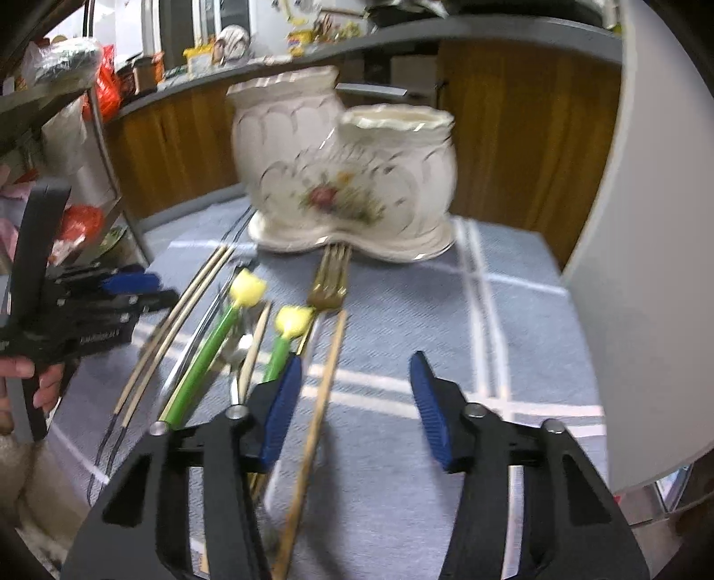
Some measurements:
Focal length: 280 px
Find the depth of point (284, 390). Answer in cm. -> Approx. 9.4 centimetres
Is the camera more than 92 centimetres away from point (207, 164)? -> Yep
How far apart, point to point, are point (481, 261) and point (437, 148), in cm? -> Approx. 11.7 centimetres
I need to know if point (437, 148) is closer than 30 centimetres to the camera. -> Yep
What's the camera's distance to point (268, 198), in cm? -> Approx. 19.7 centimetres
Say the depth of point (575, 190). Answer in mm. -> Approx. 278 millimetres
